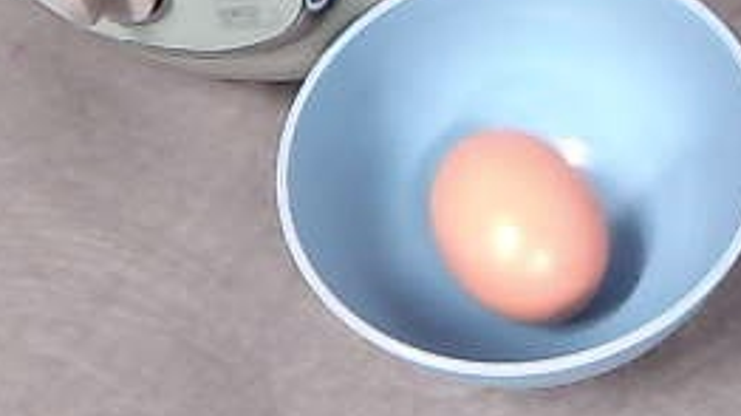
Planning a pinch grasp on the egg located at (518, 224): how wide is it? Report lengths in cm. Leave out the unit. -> 4.5
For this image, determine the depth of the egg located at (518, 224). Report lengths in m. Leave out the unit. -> 0.330
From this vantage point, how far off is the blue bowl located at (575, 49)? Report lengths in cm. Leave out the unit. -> 35.1
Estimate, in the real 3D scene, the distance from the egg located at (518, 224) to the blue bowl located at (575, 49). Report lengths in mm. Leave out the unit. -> 58
